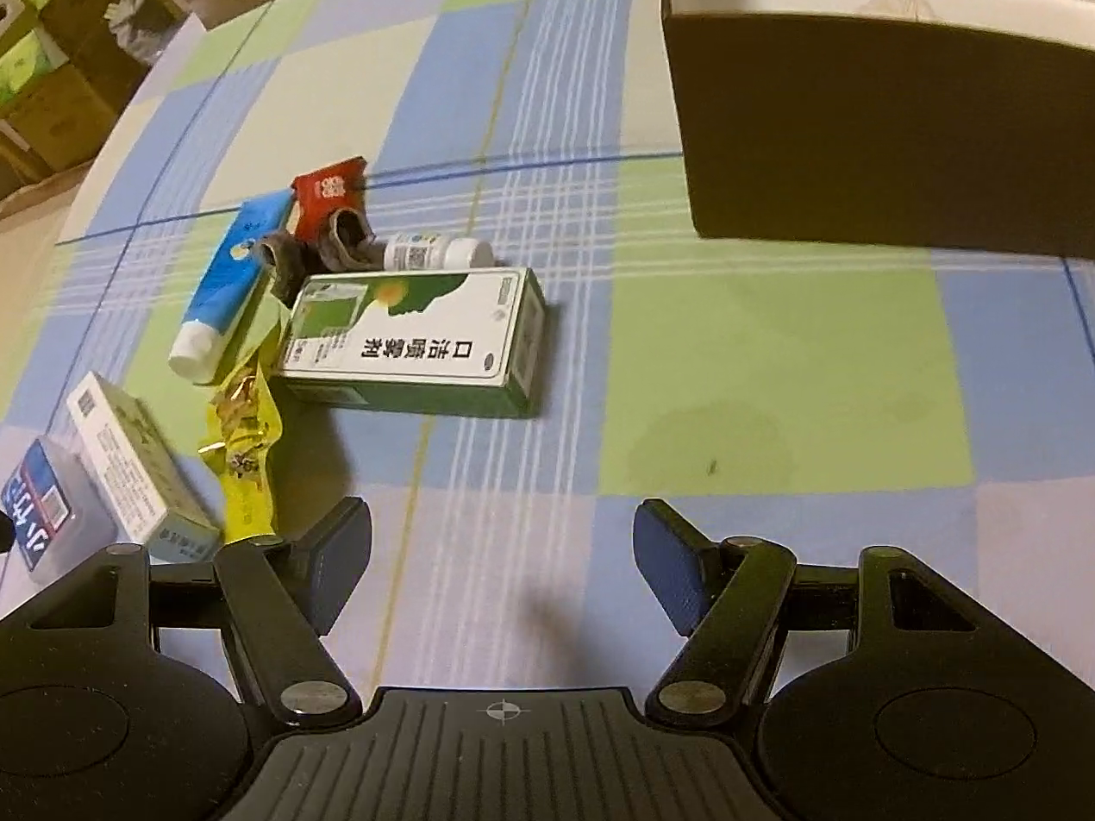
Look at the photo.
> Poking the blue tube so it moves away from the image's vertical centre line: left or right side?
Right
> Would shoving the red packet at <338, 186> rightward bring it closer to the middle of the picture?
Yes
